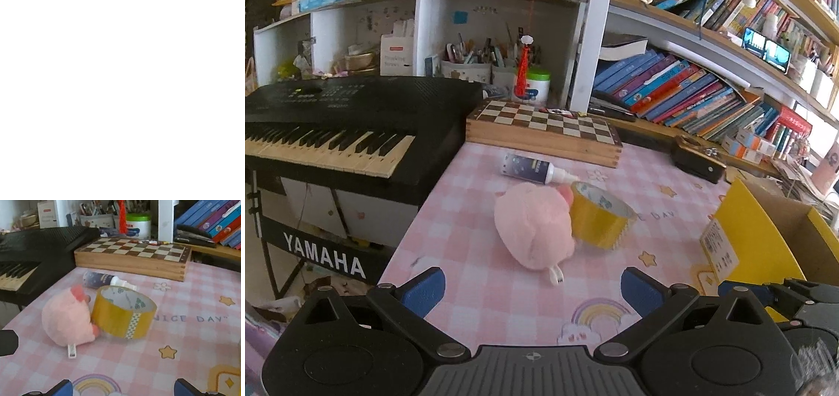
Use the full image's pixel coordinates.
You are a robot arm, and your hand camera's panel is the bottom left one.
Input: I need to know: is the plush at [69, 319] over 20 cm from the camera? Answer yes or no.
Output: Yes
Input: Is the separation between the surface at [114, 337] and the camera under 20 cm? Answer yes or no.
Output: No
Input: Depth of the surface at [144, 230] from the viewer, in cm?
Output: The depth is 63.9 cm.
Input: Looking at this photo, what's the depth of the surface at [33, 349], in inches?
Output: The camera is 11.3 in from the surface at [33, 349].
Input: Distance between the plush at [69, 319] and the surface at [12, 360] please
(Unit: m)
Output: roughly 0.115 m
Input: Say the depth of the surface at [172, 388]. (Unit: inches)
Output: Around 8.6 in.
